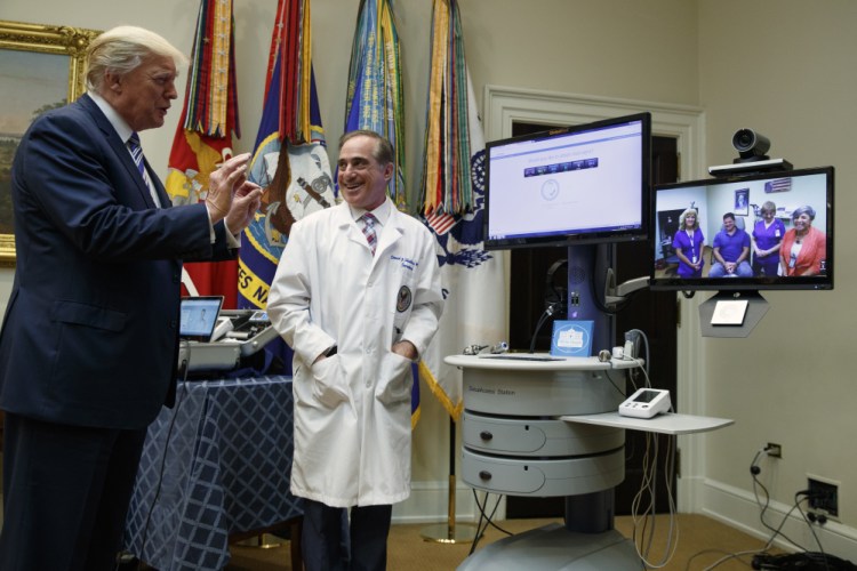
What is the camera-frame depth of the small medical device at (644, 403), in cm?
194.5
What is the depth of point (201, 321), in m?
2.297
